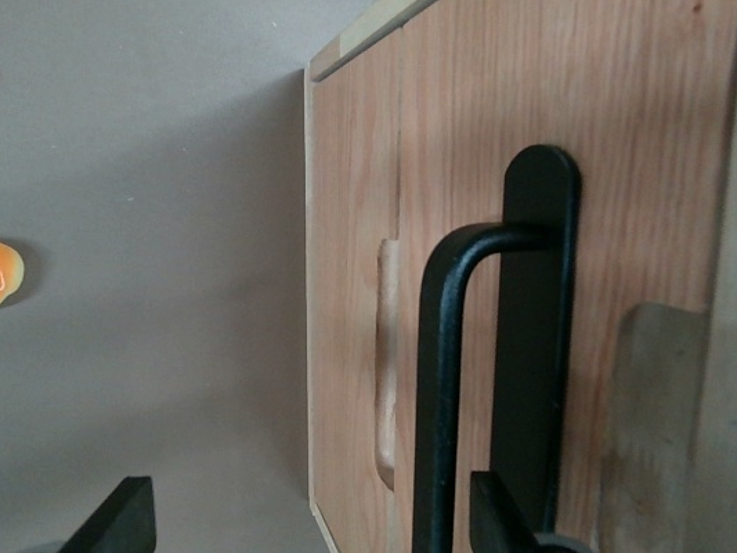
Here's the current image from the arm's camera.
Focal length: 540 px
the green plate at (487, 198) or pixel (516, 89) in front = not in this picture
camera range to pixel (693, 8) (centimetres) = 10.7
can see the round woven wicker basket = 0
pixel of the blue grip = no blue grip visible
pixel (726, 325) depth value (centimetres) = 10.3
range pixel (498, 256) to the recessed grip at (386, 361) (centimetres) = 10.9
